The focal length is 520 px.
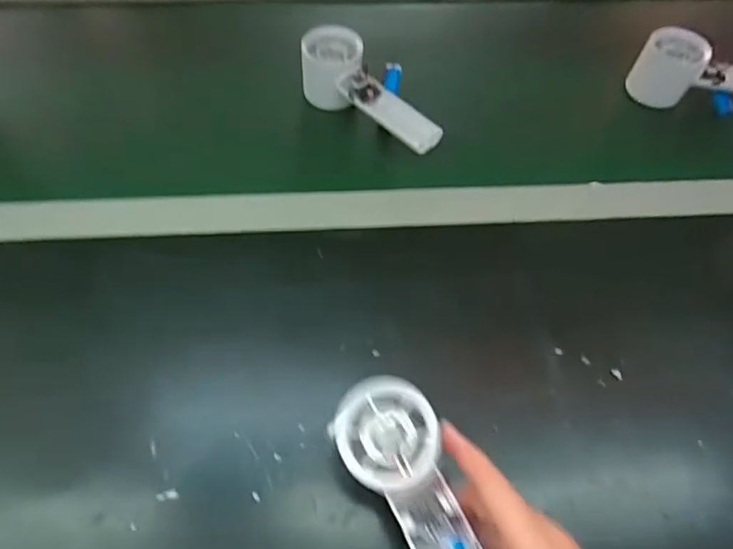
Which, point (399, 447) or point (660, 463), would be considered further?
point (660, 463)

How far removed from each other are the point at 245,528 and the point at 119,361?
16.9 centimetres

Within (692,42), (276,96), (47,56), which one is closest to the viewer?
(692,42)

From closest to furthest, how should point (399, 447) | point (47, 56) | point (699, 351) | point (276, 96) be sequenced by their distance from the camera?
point (399, 447), point (699, 351), point (47, 56), point (276, 96)

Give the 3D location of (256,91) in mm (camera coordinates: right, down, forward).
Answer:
(-168, -277, 781)

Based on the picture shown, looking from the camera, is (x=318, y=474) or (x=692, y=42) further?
(x=692, y=42)

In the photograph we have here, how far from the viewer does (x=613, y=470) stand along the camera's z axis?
358mm

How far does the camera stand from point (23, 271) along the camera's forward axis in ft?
1.30

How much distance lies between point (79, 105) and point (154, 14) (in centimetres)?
16.7

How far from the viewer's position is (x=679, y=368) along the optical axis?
0.40 meters

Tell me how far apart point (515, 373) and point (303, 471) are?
6.49 inches

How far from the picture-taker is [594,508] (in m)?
0.35

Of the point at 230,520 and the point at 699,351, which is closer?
the point at 230,520

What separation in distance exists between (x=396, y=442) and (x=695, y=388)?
0.24m

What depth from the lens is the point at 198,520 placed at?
31.9 centimetres

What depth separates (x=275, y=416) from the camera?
1.174 ft

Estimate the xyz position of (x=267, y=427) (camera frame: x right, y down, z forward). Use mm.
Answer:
(-67, 103, 352)

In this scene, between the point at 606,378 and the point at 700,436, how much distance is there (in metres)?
0.07

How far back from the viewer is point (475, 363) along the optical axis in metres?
0.40

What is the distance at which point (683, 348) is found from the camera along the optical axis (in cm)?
40.2

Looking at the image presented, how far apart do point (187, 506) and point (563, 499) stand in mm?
239

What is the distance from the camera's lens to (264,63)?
77.7 cm

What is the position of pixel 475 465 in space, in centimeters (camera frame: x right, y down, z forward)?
(5.9, 10.5, 29.1)
